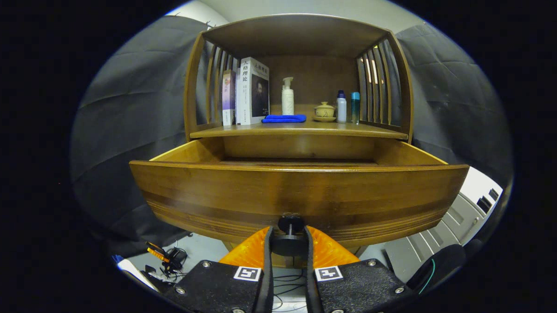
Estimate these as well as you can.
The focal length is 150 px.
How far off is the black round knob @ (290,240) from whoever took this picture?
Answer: Depth: 10.9 cm.
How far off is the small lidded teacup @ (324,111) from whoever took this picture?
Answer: Depth: 48.1 cm.
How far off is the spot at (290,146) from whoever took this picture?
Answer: Depth: 44.7 cm.
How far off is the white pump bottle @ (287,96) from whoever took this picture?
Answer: Depth: 50.3 cm.
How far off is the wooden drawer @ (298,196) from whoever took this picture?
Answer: Depth: 13.6 cm.
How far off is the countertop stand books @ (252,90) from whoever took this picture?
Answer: Depth: 43.3 cm.
